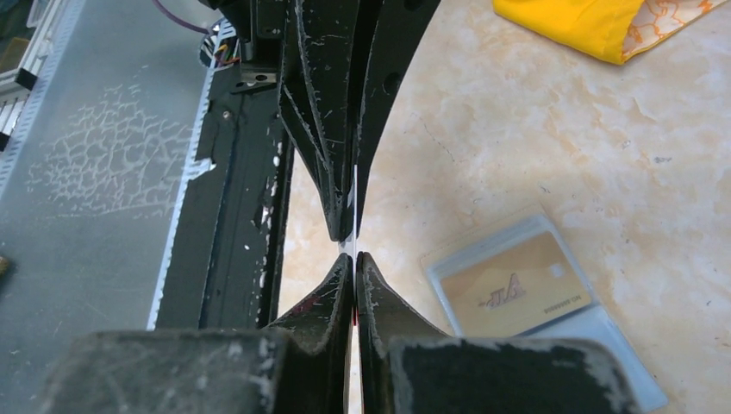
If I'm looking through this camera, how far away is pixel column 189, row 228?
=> ~394 millimeters
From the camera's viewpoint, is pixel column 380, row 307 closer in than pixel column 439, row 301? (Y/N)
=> Y
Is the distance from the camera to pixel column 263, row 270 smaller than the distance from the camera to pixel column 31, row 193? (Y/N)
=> Y
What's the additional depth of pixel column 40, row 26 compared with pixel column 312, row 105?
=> ~569 millimeters
